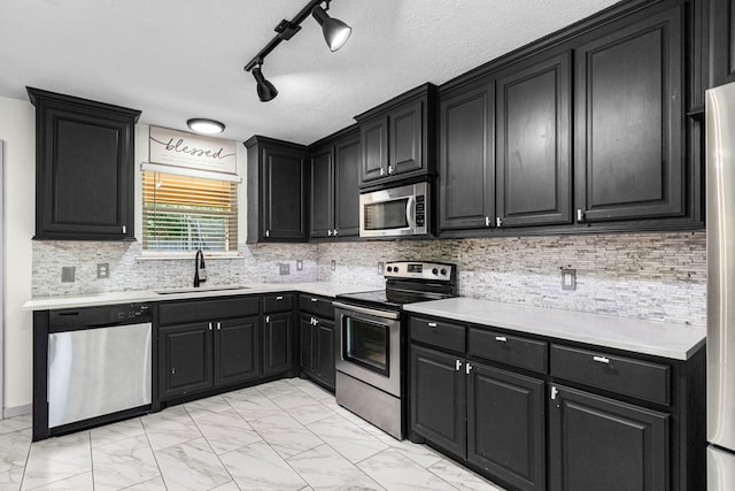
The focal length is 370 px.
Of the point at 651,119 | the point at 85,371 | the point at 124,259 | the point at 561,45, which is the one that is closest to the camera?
the point at 651,119

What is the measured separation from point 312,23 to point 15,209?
2.79 metres

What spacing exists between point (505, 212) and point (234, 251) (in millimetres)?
2926

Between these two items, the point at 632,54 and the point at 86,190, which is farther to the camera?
the point at 86,190

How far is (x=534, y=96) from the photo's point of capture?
2.17 meters

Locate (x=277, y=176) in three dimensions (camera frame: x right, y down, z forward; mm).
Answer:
(-983, -751, 4047)

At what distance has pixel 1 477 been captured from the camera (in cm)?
210

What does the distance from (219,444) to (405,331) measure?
1.46m

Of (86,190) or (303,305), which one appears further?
(303,305)

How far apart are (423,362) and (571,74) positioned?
1886 millimetres

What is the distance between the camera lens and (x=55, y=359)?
258 cm

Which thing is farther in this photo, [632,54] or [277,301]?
[277,301]

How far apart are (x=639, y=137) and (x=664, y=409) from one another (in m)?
1.20

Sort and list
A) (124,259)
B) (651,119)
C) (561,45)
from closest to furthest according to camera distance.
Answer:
(651,119) → (561,45) → (124,259)

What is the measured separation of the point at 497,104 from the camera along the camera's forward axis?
7.75ft

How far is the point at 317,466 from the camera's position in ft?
7.36

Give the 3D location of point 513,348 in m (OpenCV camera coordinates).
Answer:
(0.75, 0.53, 1.90)

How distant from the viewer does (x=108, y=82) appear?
2643 mm

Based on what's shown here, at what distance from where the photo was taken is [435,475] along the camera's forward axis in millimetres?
2143

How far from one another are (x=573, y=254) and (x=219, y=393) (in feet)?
10.1

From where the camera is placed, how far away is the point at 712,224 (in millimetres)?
1318

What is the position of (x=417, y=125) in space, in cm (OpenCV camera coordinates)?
(38, -90, 280)

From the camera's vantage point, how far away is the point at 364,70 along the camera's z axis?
8.16 feet
